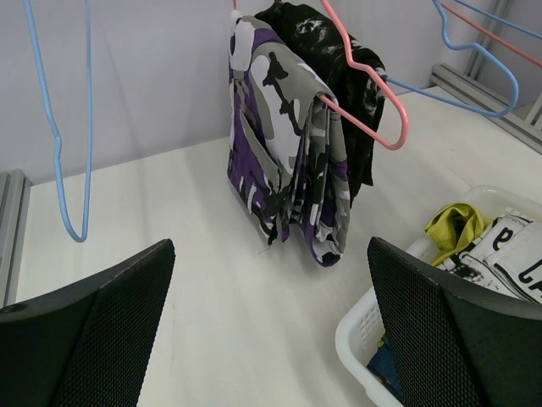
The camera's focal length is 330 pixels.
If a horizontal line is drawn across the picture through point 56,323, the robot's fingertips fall above it.
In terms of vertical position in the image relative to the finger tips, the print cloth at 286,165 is further up.
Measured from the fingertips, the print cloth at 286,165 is 233 mm away.
